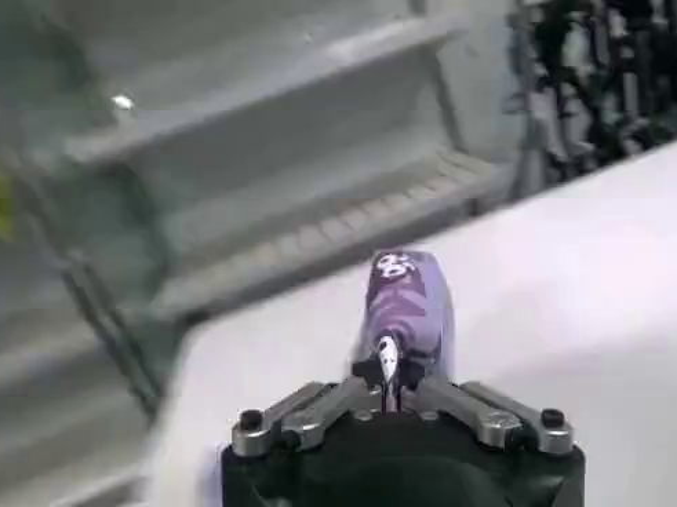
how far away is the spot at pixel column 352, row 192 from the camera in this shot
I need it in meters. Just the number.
1.333

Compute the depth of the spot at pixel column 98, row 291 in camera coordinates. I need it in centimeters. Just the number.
88.9

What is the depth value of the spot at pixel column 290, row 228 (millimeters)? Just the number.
1214

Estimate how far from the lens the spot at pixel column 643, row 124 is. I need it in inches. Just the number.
48.6

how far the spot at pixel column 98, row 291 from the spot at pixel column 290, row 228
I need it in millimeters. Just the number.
486

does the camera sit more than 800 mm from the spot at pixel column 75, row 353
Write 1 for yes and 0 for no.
1

